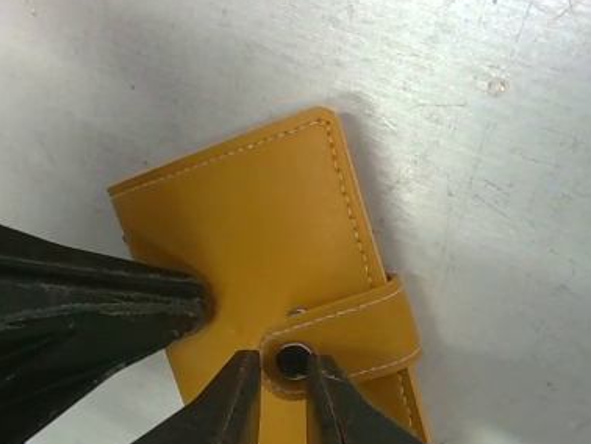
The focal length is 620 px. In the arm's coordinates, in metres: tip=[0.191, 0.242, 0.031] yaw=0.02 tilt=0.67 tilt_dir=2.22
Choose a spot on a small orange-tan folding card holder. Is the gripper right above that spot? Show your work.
Small orange-tan folding card holder: at (260, 213)
Going straight down, the gripper lands at: (296, 353)
Offset right in the image ≈ -0.016 m
Offset up in the image ≈ 0.031 m
Image right, in the arm's axes = (cos(yaw), sin(yaw)) = (cos(0.02), sin(0.02)) = (1.000, 0.020)
Image up, in the arm's axes = (-sin(yaw), cos(yaw)) = (-0.020, 1.000)
Move = offset right × image right + offset up × image up = -0.016 × (1.000, 0.020) + 0.031 × (-0.020, 1.000) = (-0.017, 0.031) m
Goal = tip + move = (0.191, 0.242) + (-0.017, 0.031) = (0.174, 0.273) m
Length of the move = √((-0.017)² + 0.031²) = 0.035 m
Lined up (within 0.02 m)? 0.035 ≥ 0.02, so no
